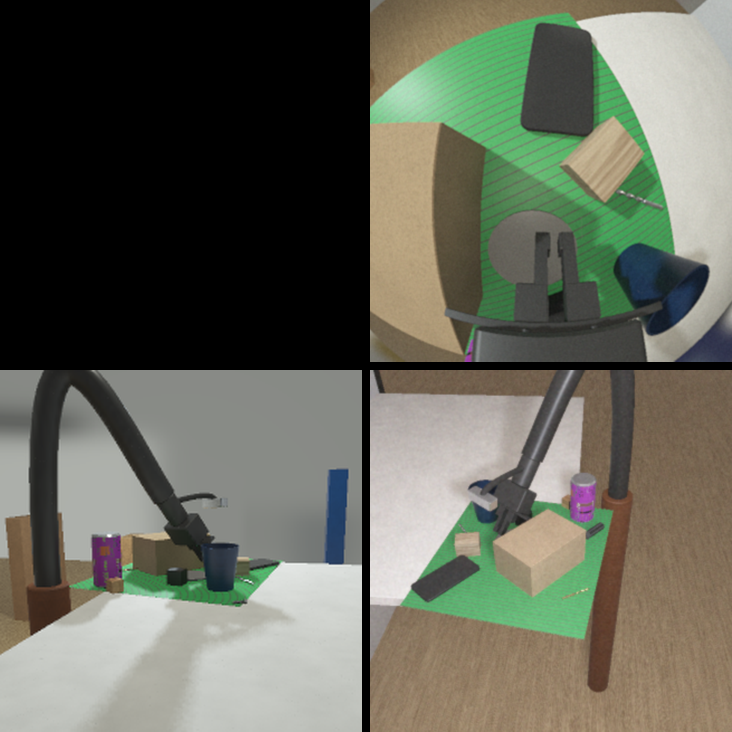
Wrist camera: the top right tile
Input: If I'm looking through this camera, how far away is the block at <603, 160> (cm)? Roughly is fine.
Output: about 13 centimeters
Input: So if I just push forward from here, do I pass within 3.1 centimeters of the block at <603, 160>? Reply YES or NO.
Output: NO
